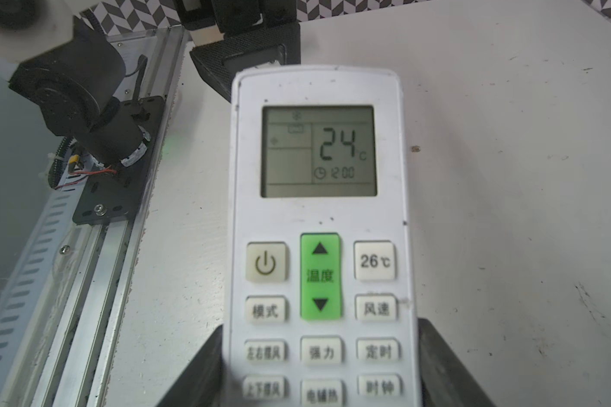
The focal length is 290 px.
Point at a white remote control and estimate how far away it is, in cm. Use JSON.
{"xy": [319, 325], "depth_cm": 7.9}
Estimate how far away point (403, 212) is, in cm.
8.5
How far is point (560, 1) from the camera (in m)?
0.515
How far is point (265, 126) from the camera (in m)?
0.089
